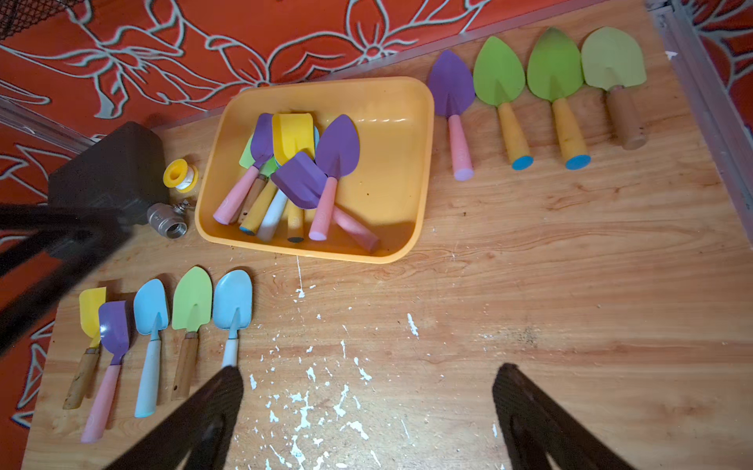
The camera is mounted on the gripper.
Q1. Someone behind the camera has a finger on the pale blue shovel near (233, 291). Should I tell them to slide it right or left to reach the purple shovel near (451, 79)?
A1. Right

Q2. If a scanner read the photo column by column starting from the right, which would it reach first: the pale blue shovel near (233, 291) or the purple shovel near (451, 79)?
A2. The purple shovel

